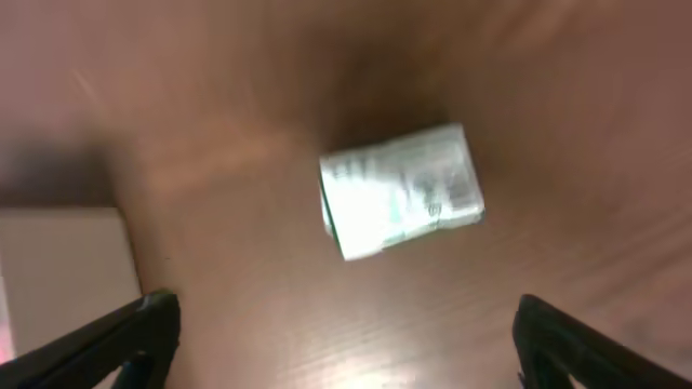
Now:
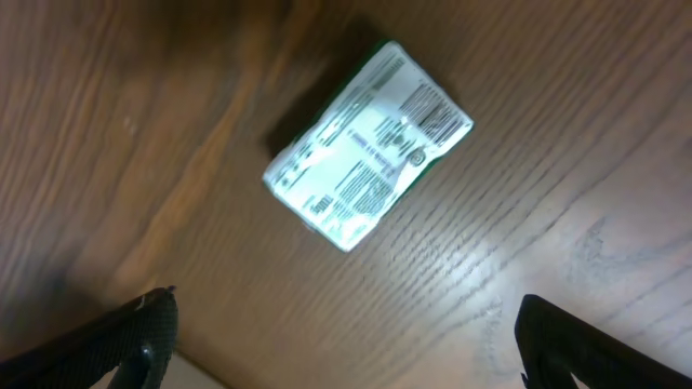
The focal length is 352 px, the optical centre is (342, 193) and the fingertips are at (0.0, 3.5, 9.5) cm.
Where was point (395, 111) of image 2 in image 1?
[437, 169]
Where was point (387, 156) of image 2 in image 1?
[413, 196]
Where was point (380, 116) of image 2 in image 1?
[425, 167]
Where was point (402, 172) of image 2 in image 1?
[417, 213]
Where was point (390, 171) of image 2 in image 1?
[410, 208]
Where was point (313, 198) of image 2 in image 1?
[346, 194]
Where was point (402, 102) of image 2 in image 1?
[445, 166]
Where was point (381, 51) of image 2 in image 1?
[450, 128]
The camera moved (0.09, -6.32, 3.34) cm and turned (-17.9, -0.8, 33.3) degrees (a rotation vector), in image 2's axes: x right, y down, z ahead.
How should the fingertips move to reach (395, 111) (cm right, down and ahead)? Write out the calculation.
Match in image 1: (437, 169)
Lens distortion: small
Corrected for the turn = (437, 169) rotated by (17.9, 0.8, -33.3) degrees = (386, 1)
Disparity in y = 1 - 111 = -110 px
Pixels from centre = 1 - 193 = -192 px
Depth = (focal length * move down - pixels from centre * move ahead) / disparity = (352 * (-6.32) - (-192) * 3.34) / (-110) = (-2224.64 - (-641.28)) / (-110) = -1583.36 / (-110) = 14.4 cm
Right of the camera = (x - centre x) * depth / focal length = (395 - 342) * 14.4 / 352 = 2.2 cm
Down from the camera = (y - centre y) * depth / focal length = (111 - 193) * 14.4 / 352 = -3.4 cm
From the fingertips = (right, down, depth) - fingertips = (2.2, -3.4, 14.4) - (0.0, 3.5, 9.5) = (2.2, -6.9, 4.9) cm
Is that point where the fingertips would close? no
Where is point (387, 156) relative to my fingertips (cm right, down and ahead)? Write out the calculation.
Match in image 1: (413, 196)
Lens distortion: small
Corrected for the turn = (413, 196) rotated by (17.9, 0.8, -33.3) degrees = (379, 44)
Disparity in y = 44 - 156 = -112 px
Pixels from centre = 44 - 193 = -149 px
Depth = (focal length * move down - pixels from centre * move ahead) / disparity = (352 * (-6.32) - (-149) * 3.34) / (-112) = (-2224.64 - (-497.66)) / (-112) = -1726.98 / (-112) = 15.4 cm
Right of the camera = (x - centre x) * depth / focal length = (387 - 342) * 15.4 / 352 = 2.0 cm
Down from the camera = (y - centre y) * depth / focal length = (156 - 193) * 15.4 / 352 = -1.6 cm
From the fingertips = (right, down, depth) - fingertips = (2.0, -1.6, 15.4) - (0.0, 3.5, 9.5) = (2.0, -5.1, 5.9) cm
Is that point where the fingertips would close? no
